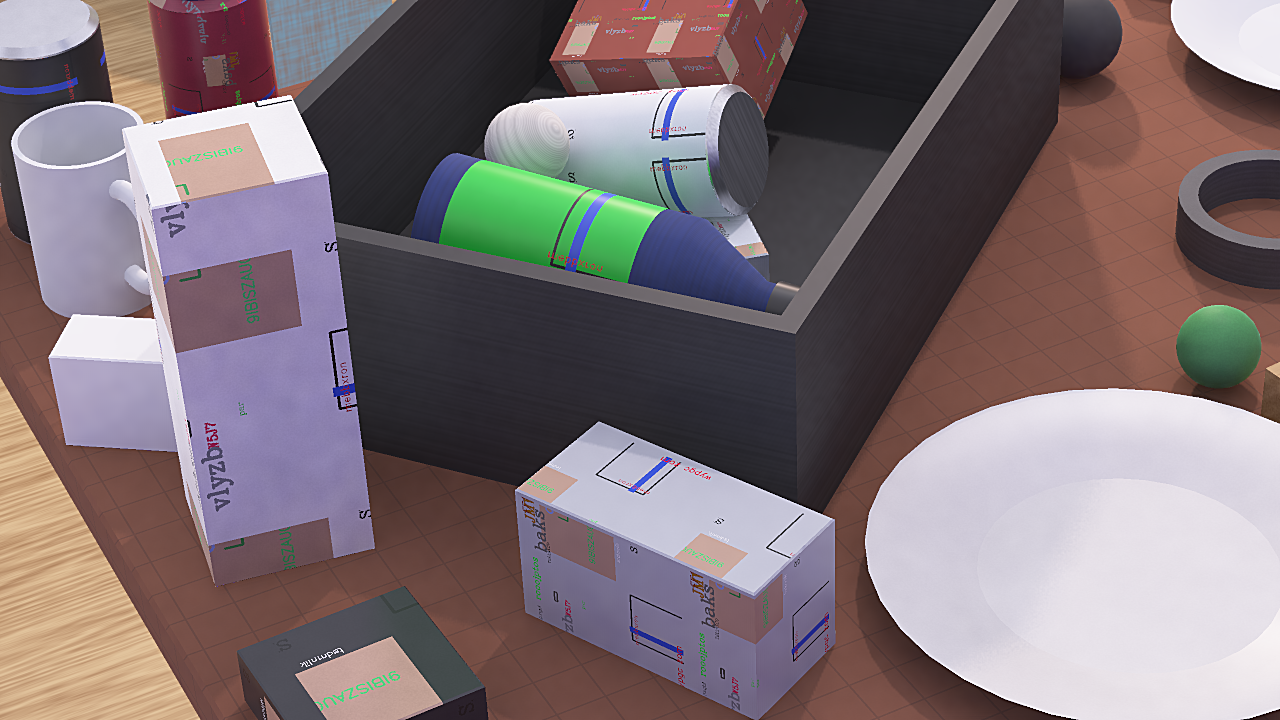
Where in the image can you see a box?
(677, 45)

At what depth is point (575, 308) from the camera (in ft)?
3.977

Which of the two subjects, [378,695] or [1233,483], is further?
[1233,483]

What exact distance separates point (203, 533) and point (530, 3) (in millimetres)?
446

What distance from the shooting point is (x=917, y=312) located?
4.406 ft

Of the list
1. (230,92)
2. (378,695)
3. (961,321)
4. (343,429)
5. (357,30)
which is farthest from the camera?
(357,30)

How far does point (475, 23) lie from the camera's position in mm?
1496

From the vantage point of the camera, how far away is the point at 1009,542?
48.55 inches

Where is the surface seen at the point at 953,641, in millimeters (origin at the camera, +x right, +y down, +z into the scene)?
(132, 118, 1165)

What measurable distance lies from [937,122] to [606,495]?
0.880 ft

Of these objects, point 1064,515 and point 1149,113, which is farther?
point 1149,113

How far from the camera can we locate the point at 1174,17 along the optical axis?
5.199ft

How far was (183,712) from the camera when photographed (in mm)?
2461

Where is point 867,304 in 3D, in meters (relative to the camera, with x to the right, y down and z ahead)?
(0.103, -0.025, 1.261)

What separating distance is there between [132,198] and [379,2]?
6.426ft

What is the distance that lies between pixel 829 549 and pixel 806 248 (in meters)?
0.313

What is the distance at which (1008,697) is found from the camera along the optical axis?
1.129m

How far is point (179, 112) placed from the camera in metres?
1.521
